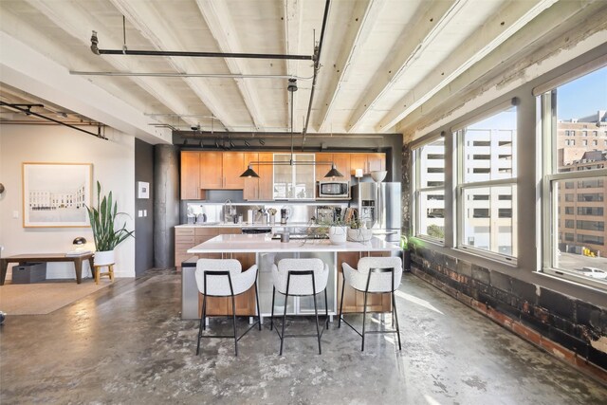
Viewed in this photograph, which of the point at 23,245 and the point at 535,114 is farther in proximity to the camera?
the point at 23,245

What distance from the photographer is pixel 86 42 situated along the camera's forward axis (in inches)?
94.4

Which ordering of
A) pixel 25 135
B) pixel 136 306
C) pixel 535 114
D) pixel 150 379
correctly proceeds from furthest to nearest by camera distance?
pixel 25 135 → pixel 136 306 → pixel 535 114 → pixel 150 379

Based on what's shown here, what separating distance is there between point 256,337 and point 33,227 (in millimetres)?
5020

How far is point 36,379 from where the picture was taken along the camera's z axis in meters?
2.06

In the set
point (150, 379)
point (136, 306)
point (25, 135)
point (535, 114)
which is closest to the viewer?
point (150, 379)

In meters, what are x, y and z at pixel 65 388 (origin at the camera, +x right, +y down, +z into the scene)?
(-1.85, 1.44, 1.97)

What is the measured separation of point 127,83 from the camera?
3.52 meters

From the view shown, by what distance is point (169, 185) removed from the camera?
18.0 ft

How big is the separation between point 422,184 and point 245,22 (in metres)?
4.22

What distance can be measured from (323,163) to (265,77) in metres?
3.22

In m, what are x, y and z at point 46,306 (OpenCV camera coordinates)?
(-3.50, 1.42, 3.47)

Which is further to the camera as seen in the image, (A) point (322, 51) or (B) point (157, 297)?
(B) point (157, 297)

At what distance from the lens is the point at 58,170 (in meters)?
4.76

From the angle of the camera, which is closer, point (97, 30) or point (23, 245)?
point (97, 30)

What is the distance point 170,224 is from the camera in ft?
17.9

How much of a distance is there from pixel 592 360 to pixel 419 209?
3.30 meters

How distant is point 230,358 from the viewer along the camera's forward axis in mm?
2328

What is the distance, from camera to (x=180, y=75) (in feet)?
9.20

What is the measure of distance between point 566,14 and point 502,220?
213cm

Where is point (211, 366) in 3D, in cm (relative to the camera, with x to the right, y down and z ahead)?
(-80, 144, 222)

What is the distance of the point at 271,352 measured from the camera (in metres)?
2.43

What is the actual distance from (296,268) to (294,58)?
1913 millimetres
